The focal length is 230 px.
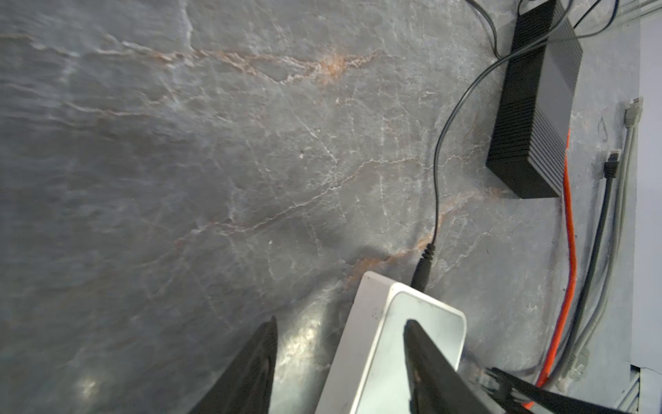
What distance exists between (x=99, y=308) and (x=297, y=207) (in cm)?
7.5

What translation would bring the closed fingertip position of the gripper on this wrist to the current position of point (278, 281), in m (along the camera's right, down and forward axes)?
(-0.025, -0.018, 0.011)

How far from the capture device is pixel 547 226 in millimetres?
248

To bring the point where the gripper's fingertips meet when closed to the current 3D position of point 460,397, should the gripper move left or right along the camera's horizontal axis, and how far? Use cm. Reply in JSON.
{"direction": "right", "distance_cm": 3.5}

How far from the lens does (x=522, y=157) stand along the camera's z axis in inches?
6.60

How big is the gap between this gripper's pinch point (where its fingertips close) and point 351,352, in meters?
0.022

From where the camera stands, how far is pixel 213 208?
0.303 ft

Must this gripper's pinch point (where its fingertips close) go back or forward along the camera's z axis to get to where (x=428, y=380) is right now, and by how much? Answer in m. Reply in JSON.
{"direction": "back", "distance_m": 0.018}

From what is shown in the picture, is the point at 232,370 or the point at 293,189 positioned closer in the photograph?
the point at 232,370

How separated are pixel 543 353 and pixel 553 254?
0.099 metres

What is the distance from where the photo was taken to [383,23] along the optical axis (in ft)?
0.440

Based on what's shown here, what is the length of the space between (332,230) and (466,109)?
0.138 metres

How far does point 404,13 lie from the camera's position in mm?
143

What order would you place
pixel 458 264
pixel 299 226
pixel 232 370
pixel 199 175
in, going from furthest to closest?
1. pixel 458 264
2. pixel 299 226
3. pixel 199 175
4. pixel 232 370

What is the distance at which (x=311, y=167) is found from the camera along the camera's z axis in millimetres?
113

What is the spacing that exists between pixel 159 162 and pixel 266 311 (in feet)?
0.227

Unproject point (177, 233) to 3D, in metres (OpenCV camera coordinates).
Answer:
(-0.059, 0.010, 0.086)

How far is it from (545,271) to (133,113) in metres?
0.349

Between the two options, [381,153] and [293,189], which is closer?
[293,189]

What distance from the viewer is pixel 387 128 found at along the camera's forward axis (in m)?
0.136

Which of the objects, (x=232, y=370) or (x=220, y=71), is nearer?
(x=232, y=370)

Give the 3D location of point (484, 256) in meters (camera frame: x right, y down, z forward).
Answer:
(0.121, 0.040, 0.188)

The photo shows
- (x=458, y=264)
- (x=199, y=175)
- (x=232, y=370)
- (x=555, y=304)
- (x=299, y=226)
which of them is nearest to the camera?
(x=232, y=370)

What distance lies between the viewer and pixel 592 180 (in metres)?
0.322

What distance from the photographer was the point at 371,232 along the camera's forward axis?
131 millimetres

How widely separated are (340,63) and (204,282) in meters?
0.114

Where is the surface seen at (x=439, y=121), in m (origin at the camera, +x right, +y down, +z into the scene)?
(0.071, -0.052, 0.159)
